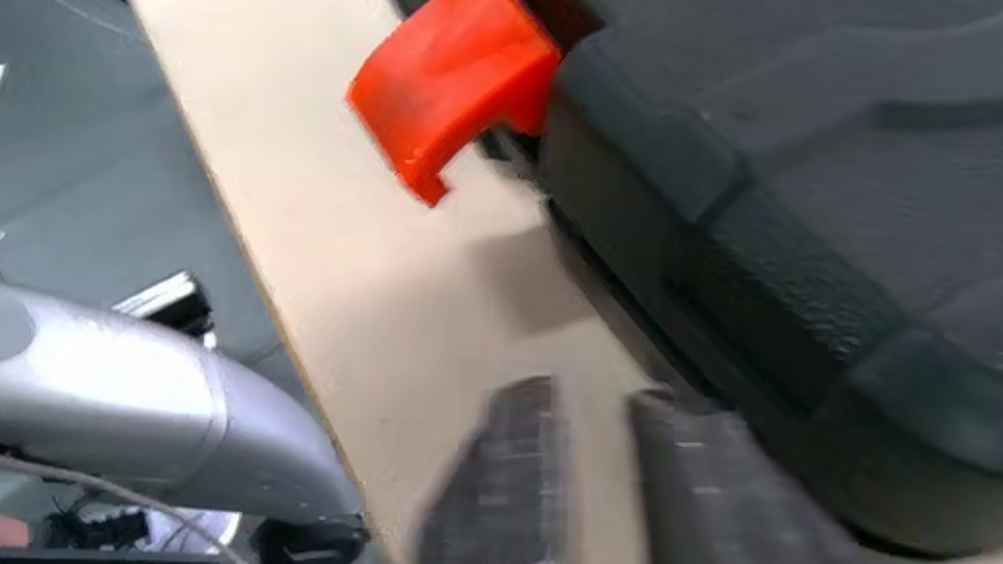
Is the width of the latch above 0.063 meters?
No
